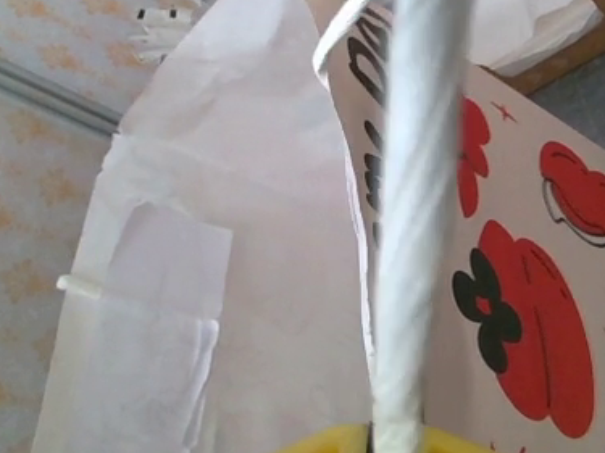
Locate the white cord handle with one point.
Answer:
[420,157]

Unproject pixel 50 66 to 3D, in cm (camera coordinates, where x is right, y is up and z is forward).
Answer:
(-34.2, 21.9, 90.9)

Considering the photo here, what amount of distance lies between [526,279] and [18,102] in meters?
0.916

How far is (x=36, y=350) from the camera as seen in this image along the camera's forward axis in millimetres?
851

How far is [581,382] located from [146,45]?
48.8cm

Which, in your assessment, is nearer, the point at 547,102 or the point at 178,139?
the point at 178,139

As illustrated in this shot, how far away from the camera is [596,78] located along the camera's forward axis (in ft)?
1.307

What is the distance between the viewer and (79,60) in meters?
0.888

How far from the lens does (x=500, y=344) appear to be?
13.8 centimetres

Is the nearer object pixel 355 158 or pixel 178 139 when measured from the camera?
pixel 355 158

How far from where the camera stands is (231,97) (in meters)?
0.202

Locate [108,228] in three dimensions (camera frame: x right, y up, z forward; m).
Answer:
(-0.068, 0.000, 0.236)

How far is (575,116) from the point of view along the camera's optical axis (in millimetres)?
403

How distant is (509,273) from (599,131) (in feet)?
0.913

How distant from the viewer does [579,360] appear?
15.4 centimetres

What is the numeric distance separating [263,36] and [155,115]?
57 millimetres

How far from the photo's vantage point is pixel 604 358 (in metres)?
0.161
